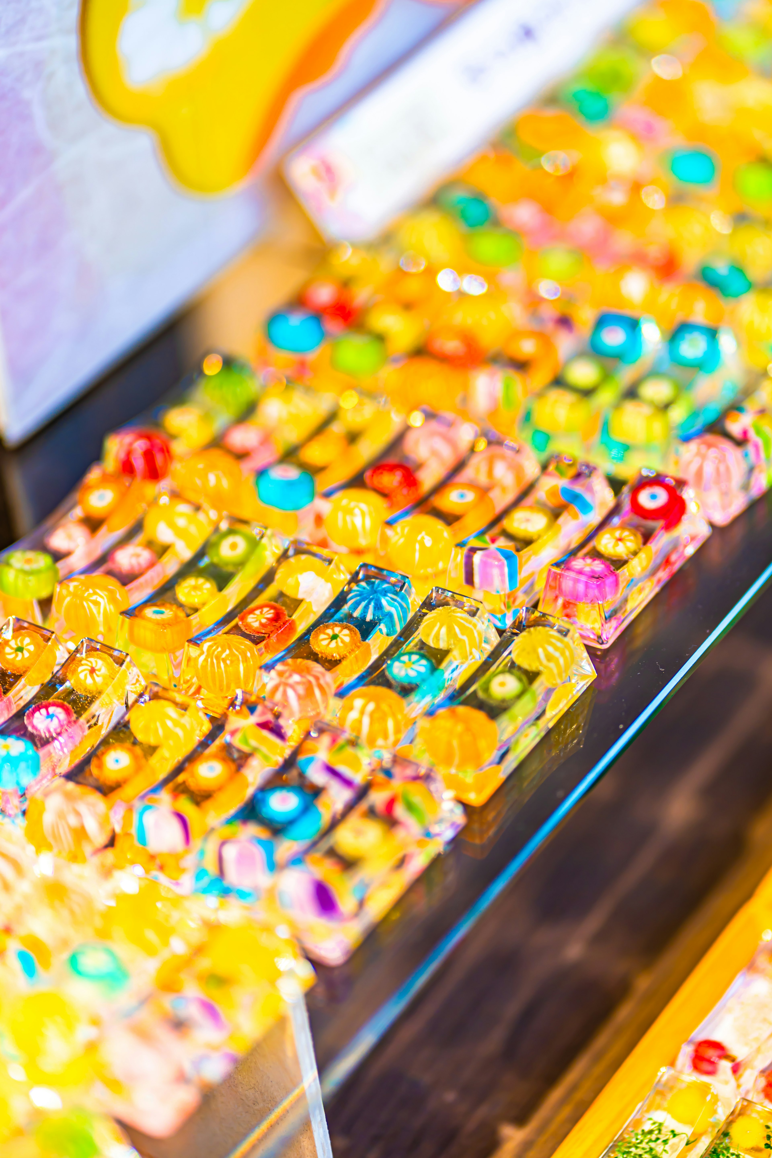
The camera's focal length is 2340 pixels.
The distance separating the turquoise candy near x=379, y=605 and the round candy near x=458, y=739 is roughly 5 cm.
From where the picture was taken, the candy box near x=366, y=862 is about 54 cm away.
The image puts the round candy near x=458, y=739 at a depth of 57 cm.
